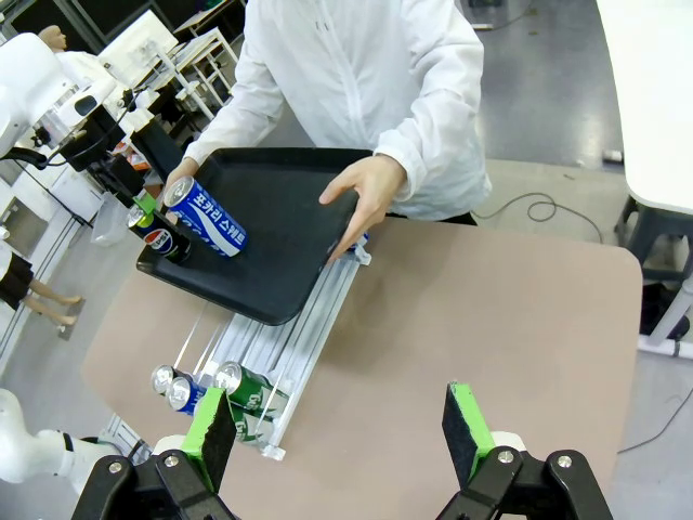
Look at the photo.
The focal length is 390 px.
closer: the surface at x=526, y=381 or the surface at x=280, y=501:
the surface at x=526, y=381
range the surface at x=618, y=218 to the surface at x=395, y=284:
1.247 m
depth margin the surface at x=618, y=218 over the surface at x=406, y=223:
0.588 m
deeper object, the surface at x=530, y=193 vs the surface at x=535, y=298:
the surface at x=530, y=193
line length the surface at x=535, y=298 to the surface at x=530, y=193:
1.302 m
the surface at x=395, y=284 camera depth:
0.688 m
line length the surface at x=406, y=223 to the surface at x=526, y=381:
0.376 m
